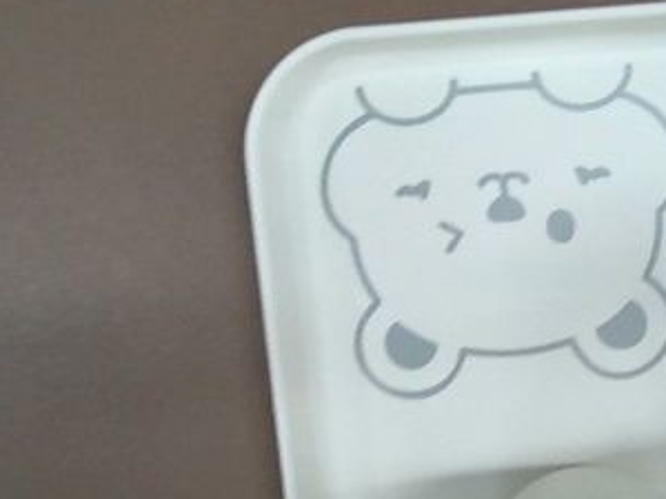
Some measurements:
I'm wondering how far the surface at (369, 214) is from the surface at (389, 149). Give it in centimetres. A rough figure will do.
About 2 centimetres
So is the surface at (225, 163) further from the camera than 10 centimetres, would you say? (yes/no)
Yes
need distance the surface at (382, 280) to the surface at (225, 163)
Give it in centimetres. A rough figure will do.
About 6 centimetres
Is the surface at (382, 280) more distant from the camera than 46 centimetres? (yes/no)
No
Where along the depth axis is the surface at (369, 214), counting from the camera? Give it in centimetres. A rough figure will do.
About 25 centimetres
Is the separation between the surface at (389, 149) and the camera under 20 centimetres? (yes/no)
No
Checking: how far is the surface at (32, 194) from the surface at (398, 402)? Give it in centimetres. A rough figure will do.
About 12 centimetres
